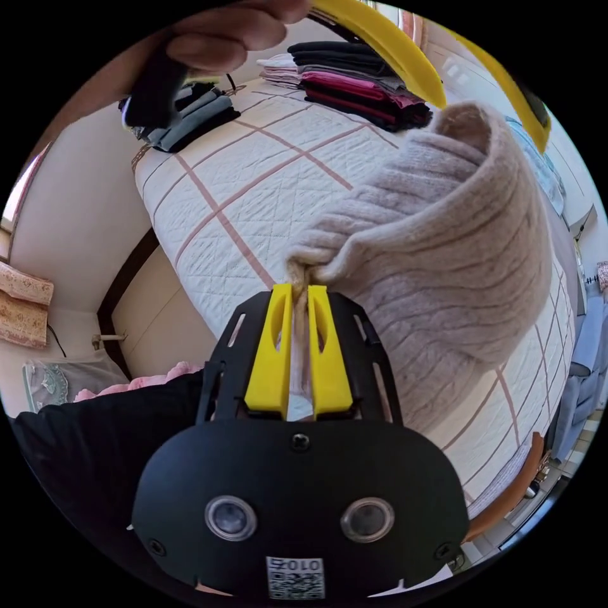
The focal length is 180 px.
Prompt: Could you tell me how far apart point (215, 437) and point (330, 370) really are? Measure in millimetres. Tell me briefly.
Response: ~50 mm

Prompt: How far away does point (215, 437) sit from the point where this was shot? Measure in millimetres. Tell me briefly.
Response: About 44 mm.

Prompt: How far away from the viewer does point (258, 443) sit? Measure in millimetres. Tell me briefly.
Response: About 44 mm from the camera.

Prompt: Along the viewing direction, how far away is point (280, 448)? Measure in millimetres. Tell me briefly.
Response: It's about 43 mm away.

Prompt: Quick one: point (224, 455) or point (339, 391), which is farther out from the camera? Tell me briefly.
Response: The farther one is point (339, 391).

Prompt: distance from camera to point (225, 441)? Measure in millimetres. Tell me briefly.
Response: Looks like 43 mm.

Prompt: What's the straight distance from point (339, 391) over to point (224, 455)? Measure in millimetres. Tell me briefly.
Response: About 47 mm.

